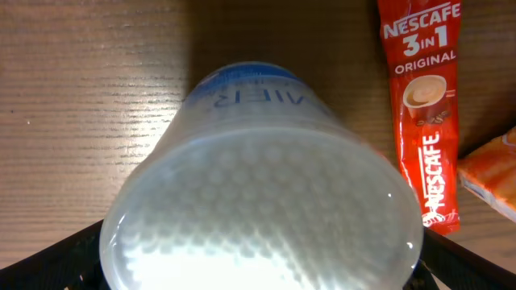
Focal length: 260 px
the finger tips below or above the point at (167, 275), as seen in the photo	above
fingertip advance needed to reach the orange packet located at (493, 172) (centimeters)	4.3
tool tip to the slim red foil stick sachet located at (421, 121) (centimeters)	9.9
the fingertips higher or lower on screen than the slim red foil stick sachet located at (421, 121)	lower
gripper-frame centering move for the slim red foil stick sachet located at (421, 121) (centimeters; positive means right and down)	[8.1, -2.8]
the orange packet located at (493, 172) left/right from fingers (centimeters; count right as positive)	12.1
